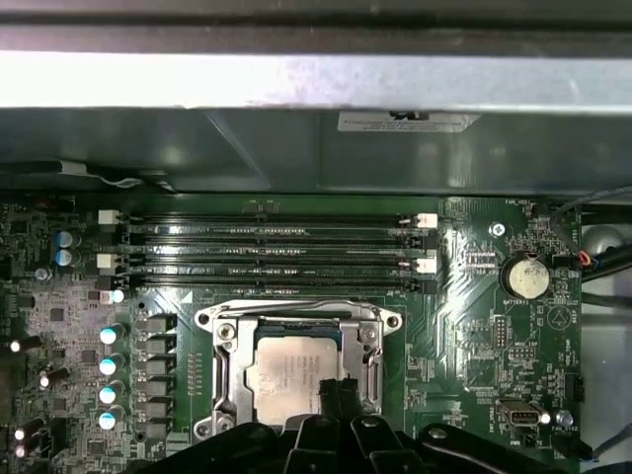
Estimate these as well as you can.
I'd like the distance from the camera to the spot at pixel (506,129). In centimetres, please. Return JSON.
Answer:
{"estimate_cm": 9}
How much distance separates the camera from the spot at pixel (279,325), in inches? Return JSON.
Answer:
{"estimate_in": 8}
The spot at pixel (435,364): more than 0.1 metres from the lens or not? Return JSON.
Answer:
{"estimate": true}
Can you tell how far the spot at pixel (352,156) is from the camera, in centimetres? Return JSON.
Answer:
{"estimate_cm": 13}
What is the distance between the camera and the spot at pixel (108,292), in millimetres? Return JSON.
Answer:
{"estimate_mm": 197}
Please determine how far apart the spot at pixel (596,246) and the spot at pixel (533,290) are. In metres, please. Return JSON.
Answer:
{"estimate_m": 0.06}
